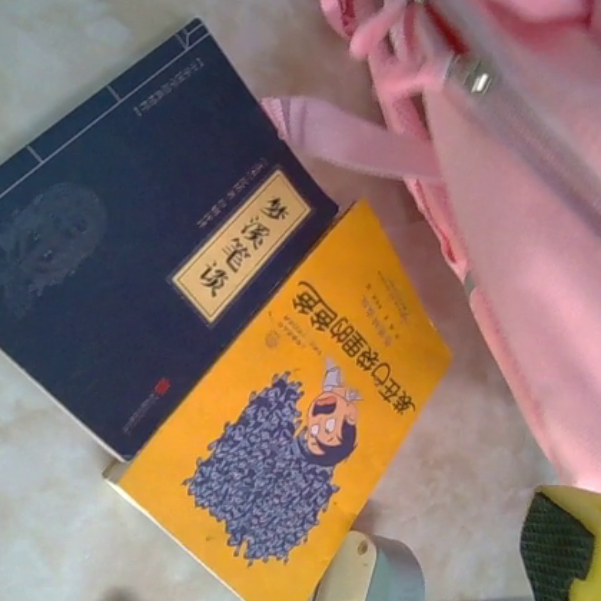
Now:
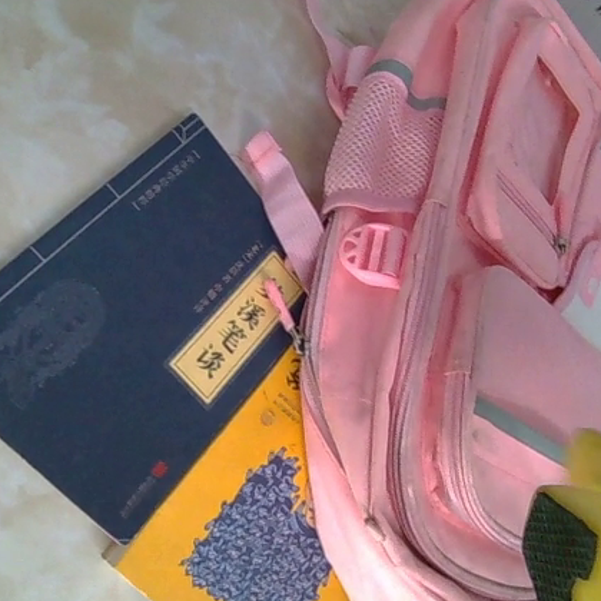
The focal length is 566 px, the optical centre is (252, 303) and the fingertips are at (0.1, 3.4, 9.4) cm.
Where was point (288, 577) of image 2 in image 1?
[289, 501]
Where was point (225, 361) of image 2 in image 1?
[229, 279]
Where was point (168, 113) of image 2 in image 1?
[169, 18]
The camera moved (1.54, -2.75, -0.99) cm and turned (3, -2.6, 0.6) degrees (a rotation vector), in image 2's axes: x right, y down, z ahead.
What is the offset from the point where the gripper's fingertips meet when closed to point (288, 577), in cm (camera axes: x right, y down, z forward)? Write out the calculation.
In image 1: (289, 501)
Lens distortion: small
With the camera's turn undone = (289, 501) rotated by (-3, 2.6, -0.6) degrees = (318, 535)
Disparity in y = 535 - 577 = -42 px
Pixels from centre = 535 - 303 = 232 px
Depth = (focal length * move down - pixels from centre * move ahead) / disparity = (566 * (-2.75) - 232 * (-0.99)) / (-42) = (-1556.5 - (-229.68)) / (-42) = -1326.82 / (-42) = 31.6 cm
Right of the camera ~ 2.0 cm
Down from the camera ~ 15.5 cm
Offset = (right, down, depth) - fingertips = (2.0, 15.5, 31.6) - (0.1, 3.4, 9.4) = (1.9, 12.1, 22.2) cm
Would the fingertips close on that exact spot? no
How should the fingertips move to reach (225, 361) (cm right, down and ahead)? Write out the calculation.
In image 1: (229, 279)
Lens distortion: small
With the camera's turn undone = (229, 279) rotated by (-3, 2.6, -0.6) degrees = (255, 309)
Disparity in y = 309 - 361 = -52 px
Pixels from centre = 309 - 303 = 6 px
Depth = (focal length * move down - pixels from centre * move ahead) / disparity = (566 * (-2.75) - 6 * (-0.99)) / (-52) = (-1556.5 - (-5.94)) / (-52) = -1550.56 / (-52) = 29.8 cm
Right of the camera = (x - centre x) * depth / focal length = (225 - 252) * 29.8 / 566 = -1.4 cm
Down from the camera = (y - centre y) * depth / focal length = (361 - 303) * 29.8 / 566 = 3.1 cm
Offset = (right, down, depth) - fingertips = (-1.4, 3.1, 29.8) - (0.1, 3.4, 9.4) = (-1.5, -0.3, 20.4) cm
Would the fingertips close on that exact spot? no
